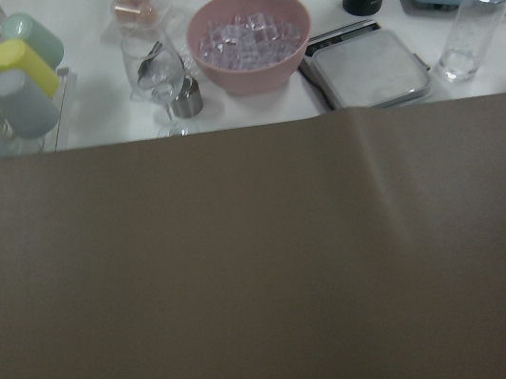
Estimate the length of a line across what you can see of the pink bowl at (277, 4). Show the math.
True size ≈ 16.2 cm
Edges: (187, 41), (306, 41)
Size in the image = 306 - 187 = 119 px
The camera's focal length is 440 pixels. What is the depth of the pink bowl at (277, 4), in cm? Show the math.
Distance = focal length × true size / size in the image = 440 × 16.2 / 119 = 59.9 cm
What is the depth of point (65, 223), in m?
0.477
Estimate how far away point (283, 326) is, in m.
0.419
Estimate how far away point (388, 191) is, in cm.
45.1
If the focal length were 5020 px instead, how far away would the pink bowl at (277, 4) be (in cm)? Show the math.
Distance = focal length × true size / size in the image = 5020 × 16.2 / 119 = 683.4 cm
